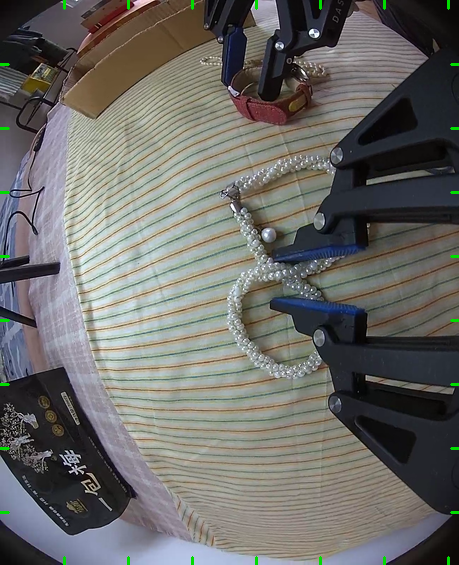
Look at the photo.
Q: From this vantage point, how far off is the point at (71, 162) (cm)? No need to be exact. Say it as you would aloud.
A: Twenty centimetres.
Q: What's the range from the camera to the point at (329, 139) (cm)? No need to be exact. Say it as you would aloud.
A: Ten centimetres.
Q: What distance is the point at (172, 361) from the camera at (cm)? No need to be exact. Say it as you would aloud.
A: Fourteen centimetres.
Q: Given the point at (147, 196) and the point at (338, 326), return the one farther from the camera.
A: The point at (147, 196).
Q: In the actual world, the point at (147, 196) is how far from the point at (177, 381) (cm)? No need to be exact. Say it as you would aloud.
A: Fourteen centimetres.
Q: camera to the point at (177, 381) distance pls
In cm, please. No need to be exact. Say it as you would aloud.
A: Fourteen centimetres.
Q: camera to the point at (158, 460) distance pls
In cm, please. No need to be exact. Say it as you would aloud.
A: Fifteen centimetres.
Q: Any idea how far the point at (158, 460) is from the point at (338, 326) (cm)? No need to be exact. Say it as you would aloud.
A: Twenty centimetres.
